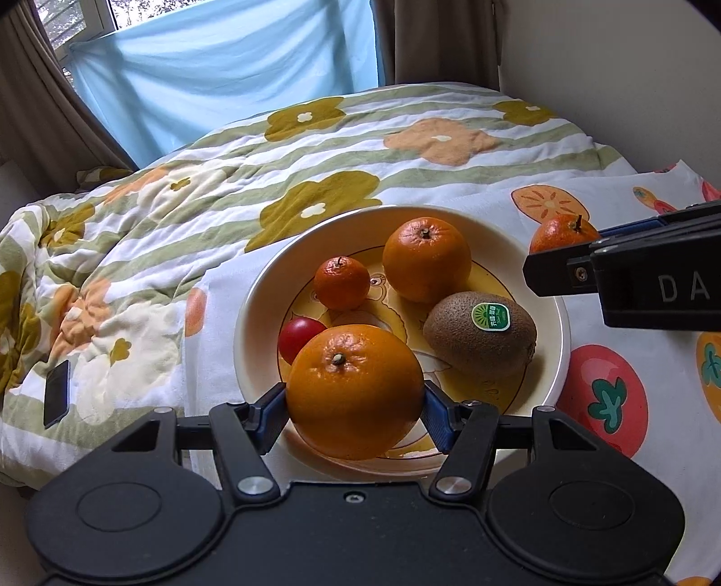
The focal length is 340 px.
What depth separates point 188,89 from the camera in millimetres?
1041

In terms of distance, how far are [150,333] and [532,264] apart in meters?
0.573

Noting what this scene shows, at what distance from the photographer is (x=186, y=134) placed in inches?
46.47

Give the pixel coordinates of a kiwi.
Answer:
(480, 341)

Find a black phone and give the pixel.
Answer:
(57,393)

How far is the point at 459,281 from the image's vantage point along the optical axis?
0.655 ft

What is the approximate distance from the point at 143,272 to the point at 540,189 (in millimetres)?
729

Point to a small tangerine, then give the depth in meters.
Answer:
(340, 283), 0.209 meters

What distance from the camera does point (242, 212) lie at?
68.2 centimetres

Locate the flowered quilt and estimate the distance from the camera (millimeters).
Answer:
(225, 180), 788 millimeters

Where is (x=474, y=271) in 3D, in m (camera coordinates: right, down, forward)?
(0.086, -0.030, 0.230)

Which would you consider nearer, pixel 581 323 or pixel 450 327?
pixel 450 327

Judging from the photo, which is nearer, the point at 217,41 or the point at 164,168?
the point at 164,168

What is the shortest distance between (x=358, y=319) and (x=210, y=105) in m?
1.407

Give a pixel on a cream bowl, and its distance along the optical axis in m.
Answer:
(253, 311), 0.204 m

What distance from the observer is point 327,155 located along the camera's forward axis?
0.755 metres

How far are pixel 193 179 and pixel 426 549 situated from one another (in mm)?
963

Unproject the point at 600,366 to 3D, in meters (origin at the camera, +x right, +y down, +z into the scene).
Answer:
(0.164, 0.036, 0.178)

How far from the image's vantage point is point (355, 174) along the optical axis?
2.200 feet

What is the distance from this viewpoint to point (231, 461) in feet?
0.227

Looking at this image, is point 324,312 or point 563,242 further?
point 324,312

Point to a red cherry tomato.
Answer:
(300, 338)

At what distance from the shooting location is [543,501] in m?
0.051
